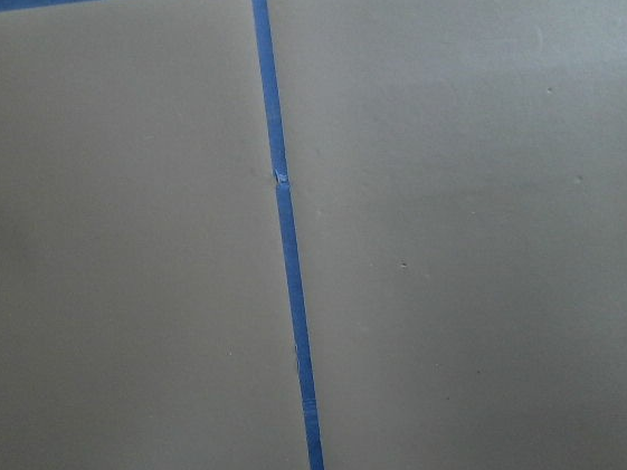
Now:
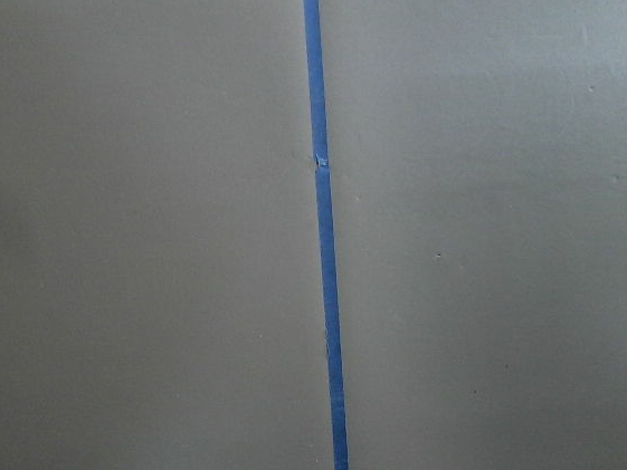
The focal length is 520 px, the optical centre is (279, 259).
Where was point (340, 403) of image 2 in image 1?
[313, 416]
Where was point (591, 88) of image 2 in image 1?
[549, 90]
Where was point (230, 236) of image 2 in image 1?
[194, 256]
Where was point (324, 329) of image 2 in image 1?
[293, 344]
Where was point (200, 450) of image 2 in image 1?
[177, 469]
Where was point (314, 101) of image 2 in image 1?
[271, 117]
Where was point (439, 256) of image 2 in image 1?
[405, 265]
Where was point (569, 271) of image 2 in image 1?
[536, 274]
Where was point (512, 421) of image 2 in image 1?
[487, 426]
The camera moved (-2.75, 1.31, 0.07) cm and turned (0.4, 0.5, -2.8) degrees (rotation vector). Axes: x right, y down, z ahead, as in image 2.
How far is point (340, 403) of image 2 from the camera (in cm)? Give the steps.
In image 1: (313, 416)
Lens distortion: small
With the camera's turn undone = (313, 416) rotated by (-0.4, -0.5, 2.8) degrees = (301, 421)
Parallax in x = 301 − 340 = -39 px
Pixels from centre = 301 − 279 = 22 px
Depth = (focal length × move right − pixels from centre × move ahead) ÷ parallax = (520 × (-2.75) − 22 × 0.07) ÷ (-39) = (-1430 − 1.54) ÷ (-39) = -1431.54 ÷ (-39) = 36.7 cm
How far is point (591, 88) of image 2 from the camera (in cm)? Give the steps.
In image 1: (549, 90)
Lens distortion: small
With the camera's turn undone = (549, 90) rotated by (-0.4, -0.5, 2.8) degrees = (550, 108)
Parallax in x = 550 − 591 = -41 px
Pixels from centre = 550 − 279 = 271 px
Depth = (focal length × move right − pixels from centre × move ahead) ÷ parallax = (520 × (-2.75) − 271 × 0.07) ÷ (-41) = (-1430 − 18.97) ÷ (-41) = -1448.97 ÷ (-41) = 35.3 cm
